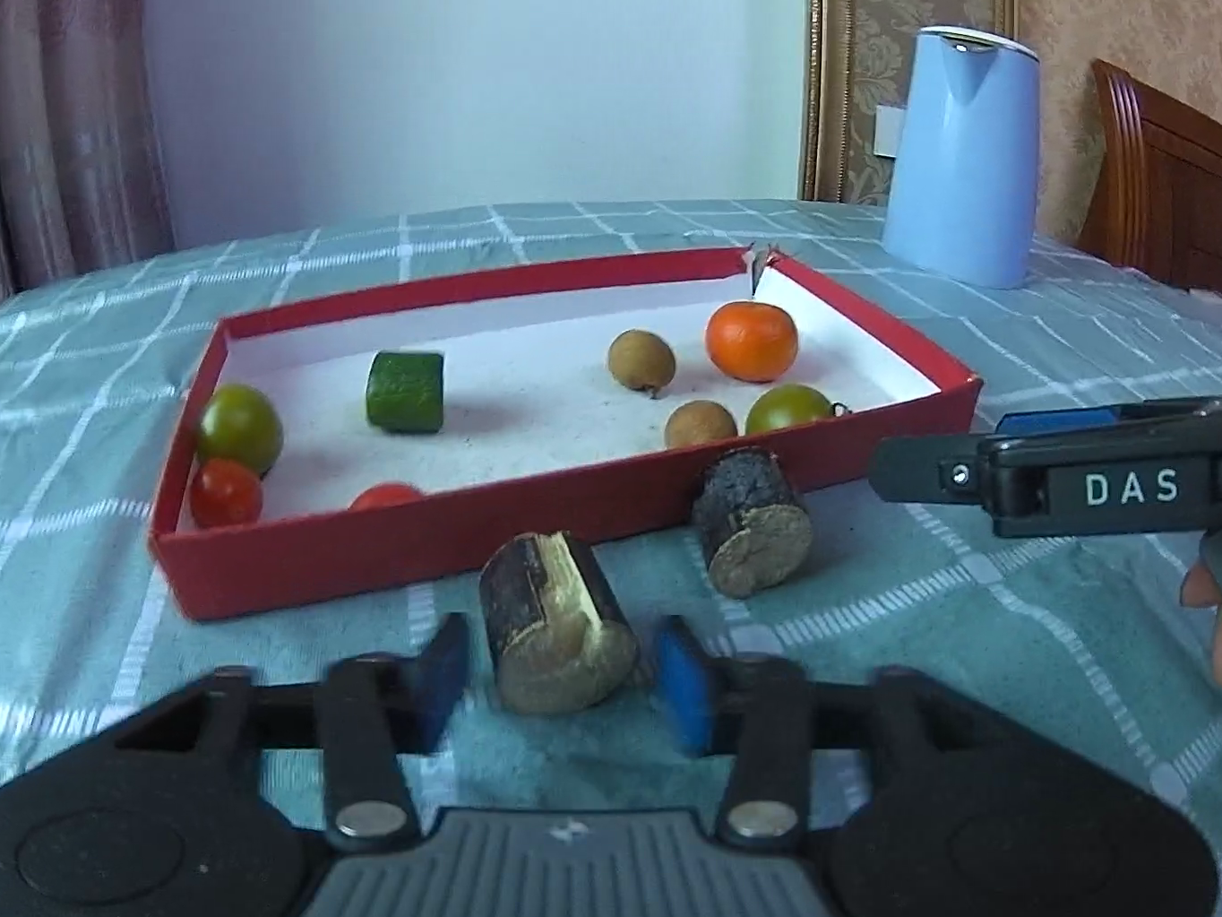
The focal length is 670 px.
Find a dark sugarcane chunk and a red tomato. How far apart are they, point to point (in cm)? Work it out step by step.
Dark sugarcane chunk: pixel (559, 635), depth ≈ 13.7 cm
Red tomato: pixel (226, 494), depth ≈ 20.1 cm
Gap across the image ≈ 11.5 cm
Depth gap = 20.1 − 13.7 = 6.4 cm
Straight-line distance = √(gap across the image² + depth gap²) = √(11.5² + 6.4²) = 13.2 cm
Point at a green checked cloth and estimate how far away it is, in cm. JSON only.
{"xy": [27, 619], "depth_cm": 16.9}
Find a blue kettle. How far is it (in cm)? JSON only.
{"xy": [968, 162], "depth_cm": 45.4}
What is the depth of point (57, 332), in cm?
40.2
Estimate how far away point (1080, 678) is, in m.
0.146
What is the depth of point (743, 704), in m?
0.089
